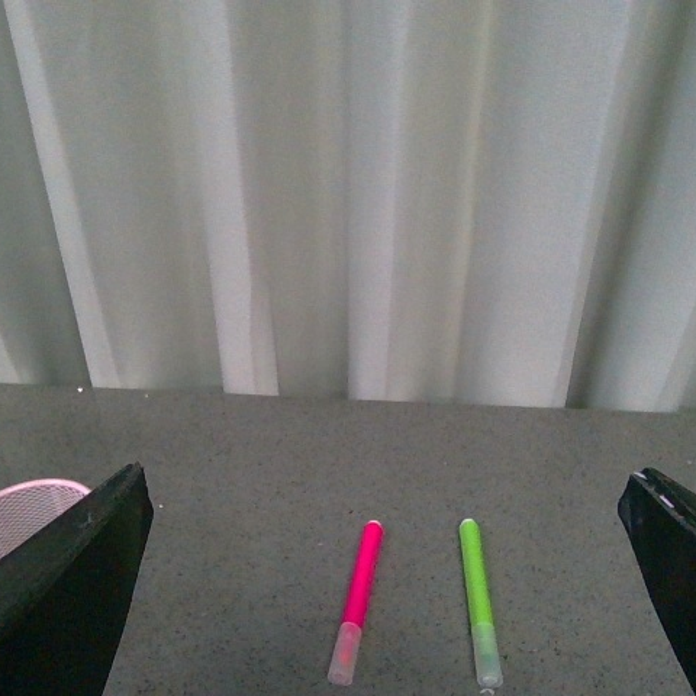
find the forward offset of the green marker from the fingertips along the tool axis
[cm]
20.3 cm
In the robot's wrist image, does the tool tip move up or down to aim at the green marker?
Down
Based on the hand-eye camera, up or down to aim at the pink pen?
Down
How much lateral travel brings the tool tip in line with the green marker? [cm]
Right: 9.7 cm
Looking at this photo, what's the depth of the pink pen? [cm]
42.0 cm
